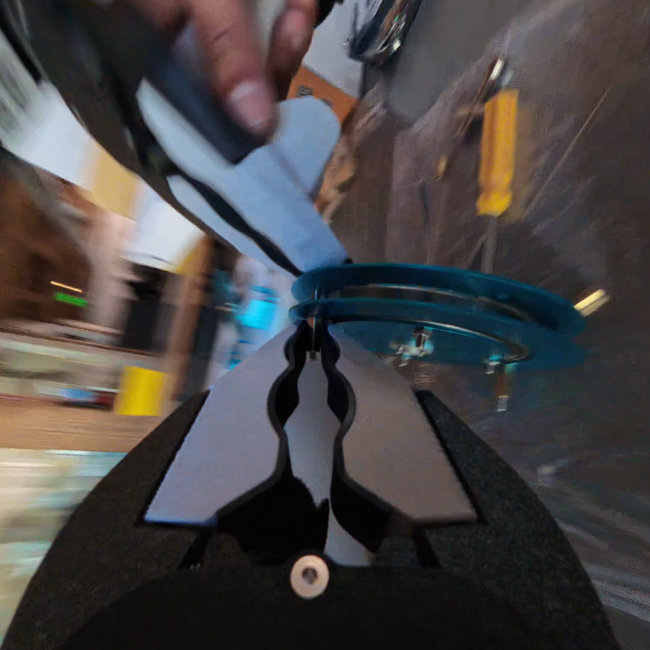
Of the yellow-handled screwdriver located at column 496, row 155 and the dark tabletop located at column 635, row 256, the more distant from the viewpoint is the yellow-handled screwdriver.
